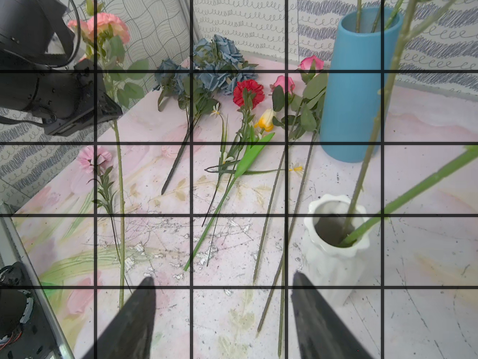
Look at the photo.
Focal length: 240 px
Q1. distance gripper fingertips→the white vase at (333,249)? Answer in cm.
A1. about 12.8 cm

